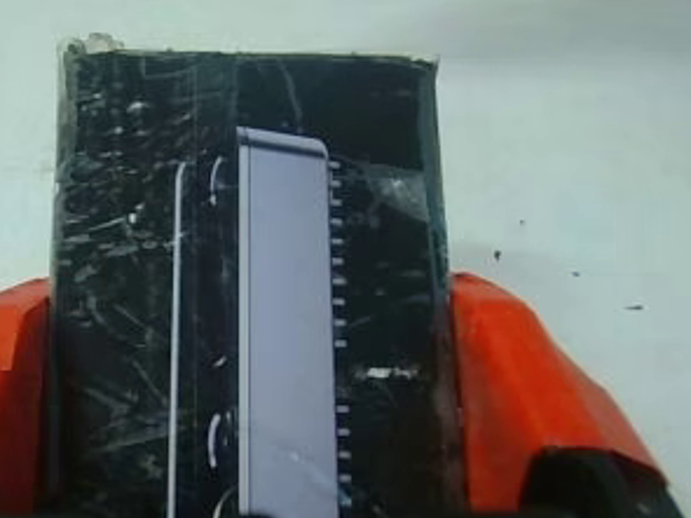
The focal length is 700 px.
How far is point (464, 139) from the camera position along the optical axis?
0.609 feet

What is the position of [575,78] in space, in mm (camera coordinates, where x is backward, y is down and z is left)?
(-209, -48, -61)

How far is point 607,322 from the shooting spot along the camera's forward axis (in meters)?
0.149

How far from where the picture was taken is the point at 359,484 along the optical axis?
92 mm

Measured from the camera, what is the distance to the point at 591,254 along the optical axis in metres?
0.162

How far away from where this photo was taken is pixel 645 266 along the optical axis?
16.2 cm

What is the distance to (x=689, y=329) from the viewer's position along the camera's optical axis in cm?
15.1

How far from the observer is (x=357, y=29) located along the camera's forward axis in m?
0.215

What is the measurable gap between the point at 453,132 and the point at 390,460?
111 mm

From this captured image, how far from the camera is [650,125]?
0.199m

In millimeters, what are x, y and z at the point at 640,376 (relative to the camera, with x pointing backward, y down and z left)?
(-141, 23, -56)

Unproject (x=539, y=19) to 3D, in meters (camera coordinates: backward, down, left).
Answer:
(-0.229, -0.069, -0.056)

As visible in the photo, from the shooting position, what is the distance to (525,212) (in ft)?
0.555

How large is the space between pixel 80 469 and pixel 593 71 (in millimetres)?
179

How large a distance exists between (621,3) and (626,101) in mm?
53
